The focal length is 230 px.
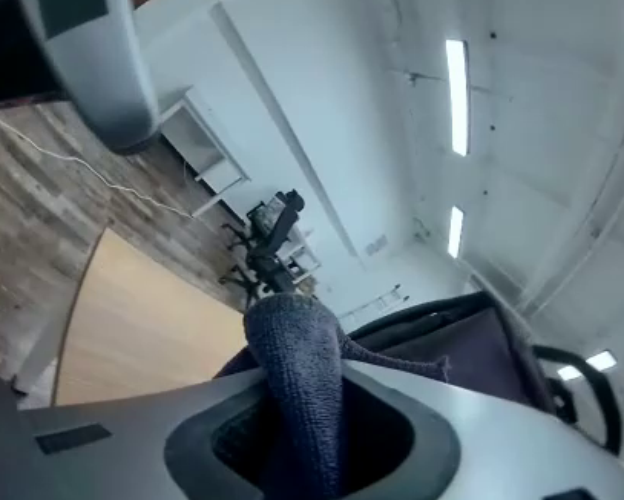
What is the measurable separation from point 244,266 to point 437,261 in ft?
14.141

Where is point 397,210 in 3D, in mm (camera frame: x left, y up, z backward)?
(-1784, 815, -4606)

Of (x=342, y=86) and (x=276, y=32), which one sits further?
(x=342, y=86)

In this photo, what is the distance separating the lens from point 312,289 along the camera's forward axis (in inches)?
198.16

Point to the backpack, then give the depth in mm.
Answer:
(485,348), 128 mm

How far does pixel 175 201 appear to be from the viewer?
214.9 centimetres

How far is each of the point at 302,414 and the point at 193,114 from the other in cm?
224.9

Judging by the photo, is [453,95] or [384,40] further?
[384,40]

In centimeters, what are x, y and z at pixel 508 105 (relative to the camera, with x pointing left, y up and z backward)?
(-209.9, 155.9, -177.7)

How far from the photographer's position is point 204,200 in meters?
2.883

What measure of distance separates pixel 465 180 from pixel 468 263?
1.871 meters

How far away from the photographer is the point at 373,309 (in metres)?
5.020

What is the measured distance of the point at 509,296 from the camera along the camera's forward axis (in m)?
3.521

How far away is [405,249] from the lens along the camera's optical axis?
215.12 inches

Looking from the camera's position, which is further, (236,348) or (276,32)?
(276,32)

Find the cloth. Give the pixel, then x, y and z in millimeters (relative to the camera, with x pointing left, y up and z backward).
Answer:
(293,394), at (7, -50, -72)

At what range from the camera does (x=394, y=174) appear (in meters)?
3.957

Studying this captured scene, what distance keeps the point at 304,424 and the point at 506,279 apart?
15.936ft

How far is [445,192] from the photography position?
3.649 metres
